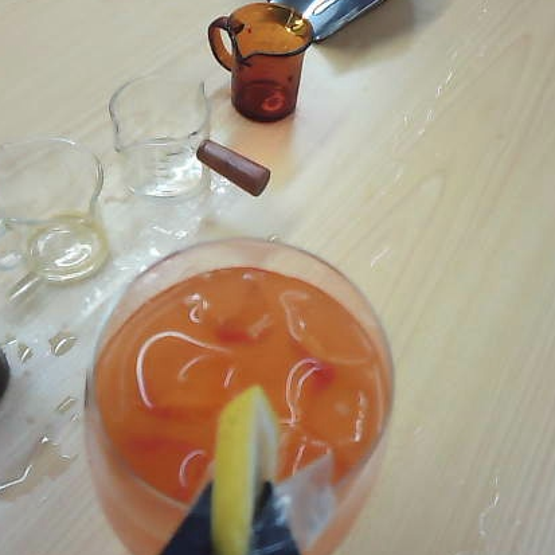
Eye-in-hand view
**Question:** A rangefinder aimed at the slice at (247, 432) accidentally measured the cup at (268, 32) instead. Is the resulting reading for the slice at (247, 432) too high or too low?
**Answer:** too high

**Question:** Consider two claims. First: the slice at (247, 432) is farther from the lens than the cup at (268, 32). Second: the cup at (268, 32) is farther from the lens than the slice at (247, 432). Which one is correct, the second claim or the first claim?
**Answer:** the second claim

